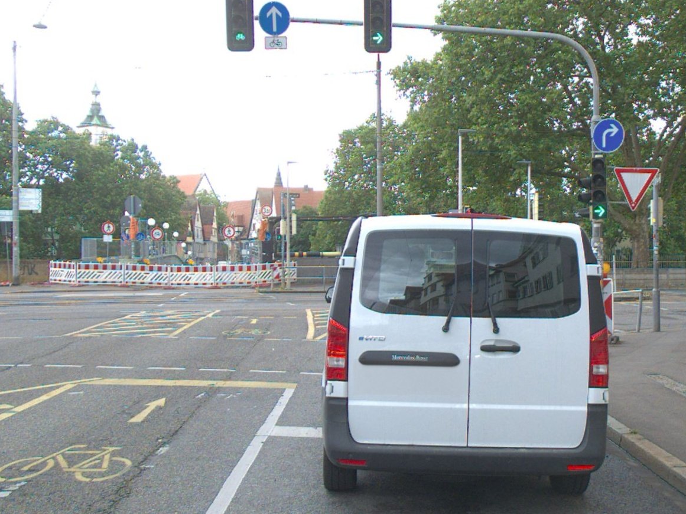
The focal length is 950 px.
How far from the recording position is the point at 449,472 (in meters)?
5.70

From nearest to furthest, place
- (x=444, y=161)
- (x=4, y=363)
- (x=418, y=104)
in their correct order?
(x=4, y=363)
(x=418, y=104)
(x=444, y=161)

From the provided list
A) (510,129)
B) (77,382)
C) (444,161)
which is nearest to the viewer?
(77,382)

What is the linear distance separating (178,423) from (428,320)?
169 inches

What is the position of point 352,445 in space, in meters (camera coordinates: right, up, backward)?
(0.06, -1.08, -5.73)

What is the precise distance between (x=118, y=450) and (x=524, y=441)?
370cm

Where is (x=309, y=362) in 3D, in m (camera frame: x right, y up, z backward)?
(-0.50, -1.52, -14.57)

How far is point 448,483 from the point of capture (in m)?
5.70

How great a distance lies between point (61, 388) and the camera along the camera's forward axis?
37.9 ft

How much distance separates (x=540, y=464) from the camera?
564 centimetres

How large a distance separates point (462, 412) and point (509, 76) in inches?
1465

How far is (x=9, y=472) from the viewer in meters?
7.22

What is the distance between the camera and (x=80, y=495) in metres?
6.57

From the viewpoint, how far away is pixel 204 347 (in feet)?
53.5

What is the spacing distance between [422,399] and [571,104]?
4135 cm

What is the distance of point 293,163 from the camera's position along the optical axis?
40634 millimetres

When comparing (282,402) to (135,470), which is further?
(282,402)

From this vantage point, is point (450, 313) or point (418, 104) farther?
point (418, 104)

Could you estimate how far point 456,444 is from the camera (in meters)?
5.74

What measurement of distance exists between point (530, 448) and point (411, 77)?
136ft

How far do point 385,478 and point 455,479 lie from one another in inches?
17.3

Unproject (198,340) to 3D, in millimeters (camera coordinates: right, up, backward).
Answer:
(-2628, -1457, -17681)
